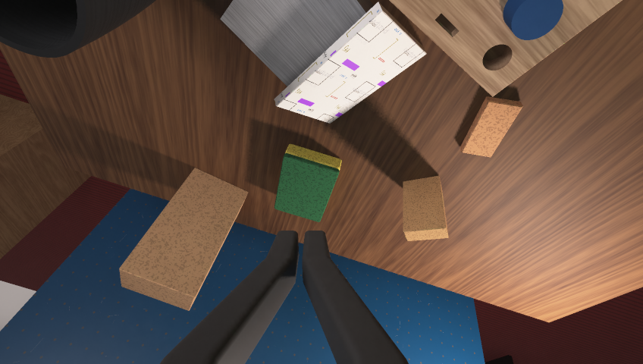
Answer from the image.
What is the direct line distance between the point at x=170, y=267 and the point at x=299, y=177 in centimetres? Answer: 16.7
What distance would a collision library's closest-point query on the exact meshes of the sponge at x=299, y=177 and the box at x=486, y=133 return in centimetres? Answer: 12.3
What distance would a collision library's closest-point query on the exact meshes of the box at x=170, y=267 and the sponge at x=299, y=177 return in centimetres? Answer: 4.5
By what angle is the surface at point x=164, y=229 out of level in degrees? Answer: 90
